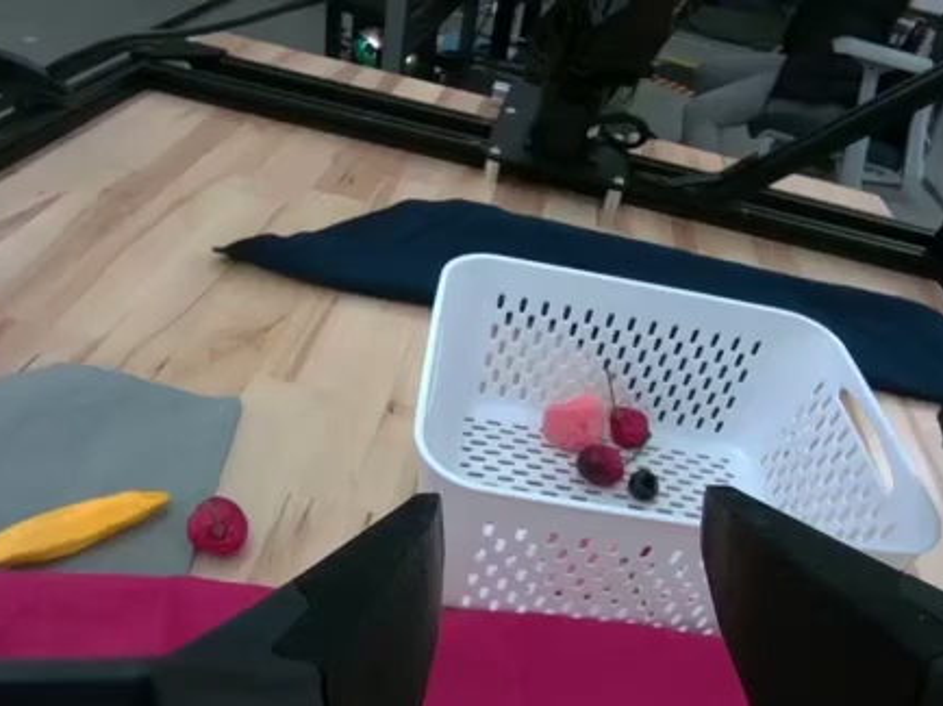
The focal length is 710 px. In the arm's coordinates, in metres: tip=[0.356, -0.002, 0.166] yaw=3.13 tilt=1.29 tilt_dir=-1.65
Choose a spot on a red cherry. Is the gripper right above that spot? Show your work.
Red cherry: at (600, 459)
Going straight down, the gripper lands: below the image
Offset right in the image ≈ 0.069 m
Offset up in the image ≈ 0.189 m
Image right, in the arm's axes = (cos(yaw), sin(yaw)) = (cos(3.13), sin(3.13)) = (-1.000, 0.012)
Image up, in the arm's axes = (-sin(yaw), cos(yaw)) = (-0.012, -1.000)
Move = offset right * image right + offset up * image up = 0.069 * (-1.000, 0.012) + 0.189 * (-0.012, -1.000) = (-0.071, -0.188) m
Target = tip + move = (0.356, -0.002) + (-0.071, -0.188) = (0.285, -0.190) m
Length of the move = sqrt((-0.071)^2 + (-0.188)^2) = 0.201 m
Lined up (within 0.02 m)? 0.201 >= 0.02, so no
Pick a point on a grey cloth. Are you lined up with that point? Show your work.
Grey cloth: at (35, 442)
Going straight down, the gripper lands: below the image
Offset right in the image ≈ -0.181 m
Offset up in the image ≈ 0.147 m
Image right, in the arm's axes = (cos(yaw), sin(yaw)) = (cos(3.13), sin(3.13)) = (-1.000, 0.012)
Image up, in the arm's axes = (-sin(yaw), cos(yaw)) = (-0.012, -1.000)
Move = offset right * image right + offset up * image up = -0.181 * (-1.000, 0.012) + 0.147 * (-0.012, -1.000) = (0.179, -0.149) m
Target = tip + move = (0.356, -0.002) + (0.179, -0.149) = (0.535, -0.151) m
Length of the move = sqrt(0.179^2 + (-0.149)^2) = 0.233 m
Lined up (within 0.02 m)? 0.233 >= 0.02, so no
